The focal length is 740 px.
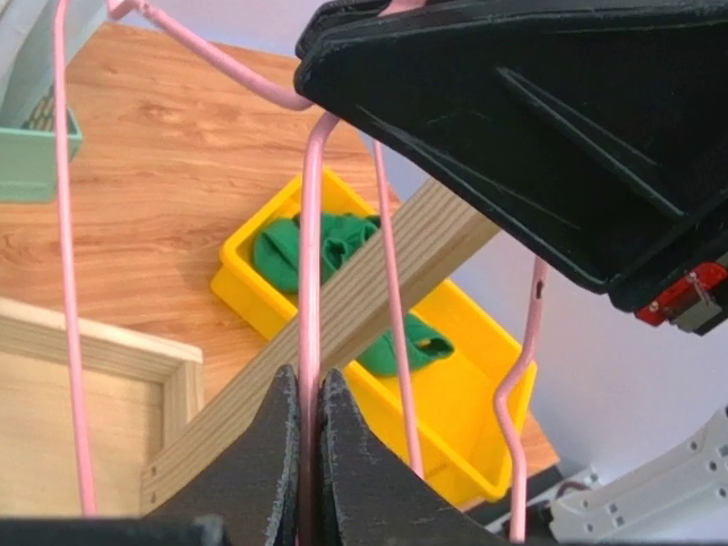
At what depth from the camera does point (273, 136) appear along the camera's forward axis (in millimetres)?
984

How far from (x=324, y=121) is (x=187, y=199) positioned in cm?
67.6

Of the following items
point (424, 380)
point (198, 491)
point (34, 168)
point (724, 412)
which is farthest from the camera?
point (424, 380)

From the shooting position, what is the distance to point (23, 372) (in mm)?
554

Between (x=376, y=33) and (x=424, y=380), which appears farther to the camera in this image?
(x=424, y=380)

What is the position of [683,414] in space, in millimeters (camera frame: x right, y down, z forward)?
(373, 166, 882)

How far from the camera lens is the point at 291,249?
79.2 cm

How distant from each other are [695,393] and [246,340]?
0.53 meters

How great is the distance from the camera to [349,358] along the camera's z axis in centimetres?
41.6

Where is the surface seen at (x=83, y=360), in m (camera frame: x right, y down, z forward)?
(-0.230, 0.071, 0.583)

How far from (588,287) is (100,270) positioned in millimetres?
583

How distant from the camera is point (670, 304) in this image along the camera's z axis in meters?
0.16

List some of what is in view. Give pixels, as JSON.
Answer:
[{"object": "hanger", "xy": [314, 214]}]

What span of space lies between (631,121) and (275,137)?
86.4 cm

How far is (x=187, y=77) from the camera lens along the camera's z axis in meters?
0.94

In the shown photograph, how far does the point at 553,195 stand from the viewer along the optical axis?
0.16 metres

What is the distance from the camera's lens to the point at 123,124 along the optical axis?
0.81 meters

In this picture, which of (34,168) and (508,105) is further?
(34,168)
